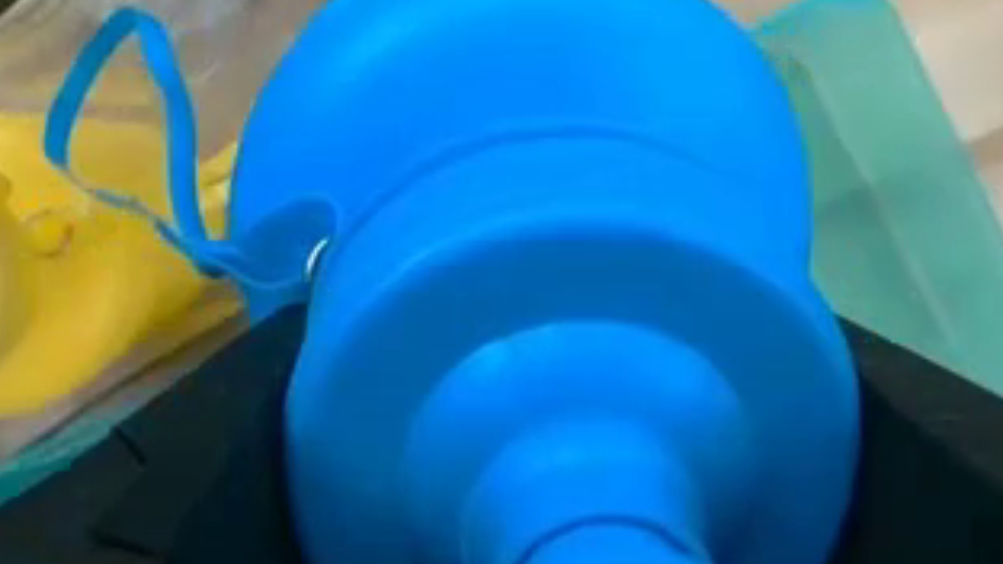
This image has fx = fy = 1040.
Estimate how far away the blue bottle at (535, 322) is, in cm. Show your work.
Real size ≈ 4.0 cm
Edges: (300, 357), (813, 281)
Size in the image = √((813 − 300)² + (357 − 281)²) = 519 px
Depth = focal length × real size ÷ size in the image = 1040 × 4.0 ÷ 519 = 8.0 cm
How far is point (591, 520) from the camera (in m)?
0.066
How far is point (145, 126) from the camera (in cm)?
26.3
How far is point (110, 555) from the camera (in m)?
0.058
